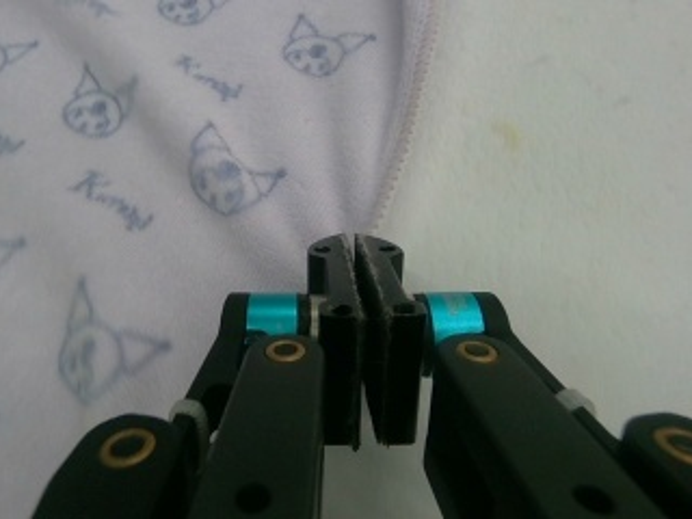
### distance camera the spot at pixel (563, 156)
~5.4 inches

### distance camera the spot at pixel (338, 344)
~3.0 inches

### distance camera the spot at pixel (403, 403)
~3.1 inches

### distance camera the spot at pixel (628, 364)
~4.4 inches

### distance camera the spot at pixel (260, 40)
~6.2 inches

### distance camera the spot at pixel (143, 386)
~4.1 inches

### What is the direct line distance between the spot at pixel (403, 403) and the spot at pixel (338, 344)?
~0.6 inches

